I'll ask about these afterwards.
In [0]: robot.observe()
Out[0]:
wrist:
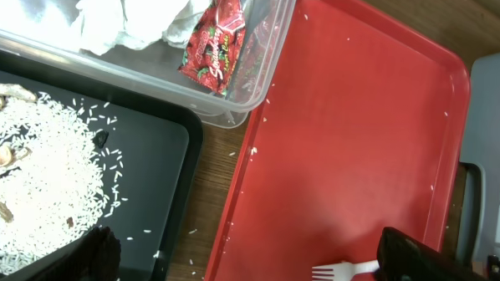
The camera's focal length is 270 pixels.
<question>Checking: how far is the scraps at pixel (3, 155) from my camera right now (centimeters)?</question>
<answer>22.5 centimeters.</answer>
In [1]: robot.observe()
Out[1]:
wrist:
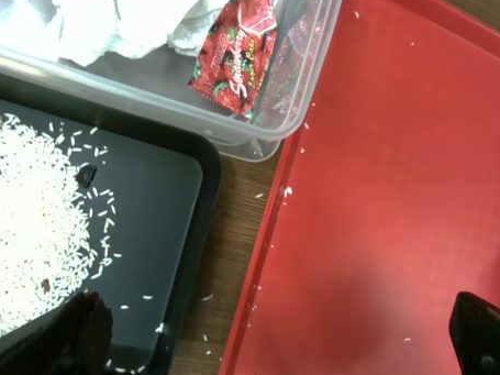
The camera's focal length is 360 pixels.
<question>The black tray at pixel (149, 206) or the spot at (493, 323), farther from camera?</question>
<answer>The black tray at pixel (149, 206).</answer>
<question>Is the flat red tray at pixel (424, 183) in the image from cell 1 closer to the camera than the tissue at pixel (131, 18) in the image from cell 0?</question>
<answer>No.</answer>
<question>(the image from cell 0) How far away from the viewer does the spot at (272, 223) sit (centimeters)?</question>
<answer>29.8 centimeters.</answer>
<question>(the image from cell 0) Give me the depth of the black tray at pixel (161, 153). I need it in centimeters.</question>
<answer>26.8 centimeters.</answer>
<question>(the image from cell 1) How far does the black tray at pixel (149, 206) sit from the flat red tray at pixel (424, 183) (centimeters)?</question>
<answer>24.5 centimeters.</answer>
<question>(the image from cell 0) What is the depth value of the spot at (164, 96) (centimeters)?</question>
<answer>23.2 centimeters.</answer>
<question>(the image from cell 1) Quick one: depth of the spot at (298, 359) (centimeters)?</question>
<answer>29.1 centimeters.</answer>
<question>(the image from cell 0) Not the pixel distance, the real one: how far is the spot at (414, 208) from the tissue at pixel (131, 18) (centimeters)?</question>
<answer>40.1 centimeters.</answer>
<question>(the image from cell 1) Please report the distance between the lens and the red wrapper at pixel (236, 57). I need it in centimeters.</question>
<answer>27.3 centimeters.</answer>
